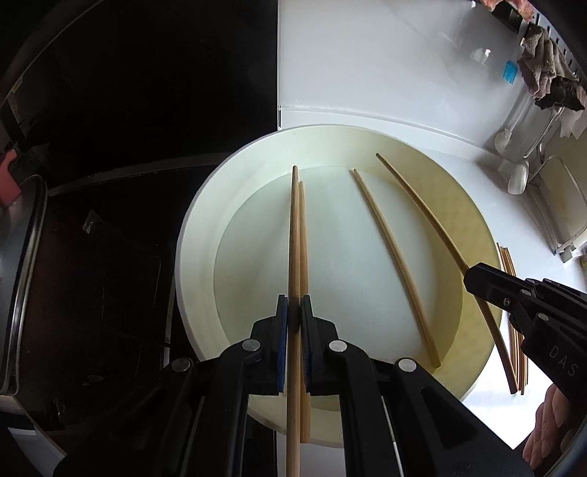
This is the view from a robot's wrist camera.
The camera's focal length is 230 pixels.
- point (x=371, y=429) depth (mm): 41
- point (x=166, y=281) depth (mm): 212
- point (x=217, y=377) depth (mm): 60
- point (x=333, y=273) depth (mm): 200
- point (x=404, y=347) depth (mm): 169
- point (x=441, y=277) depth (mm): 203
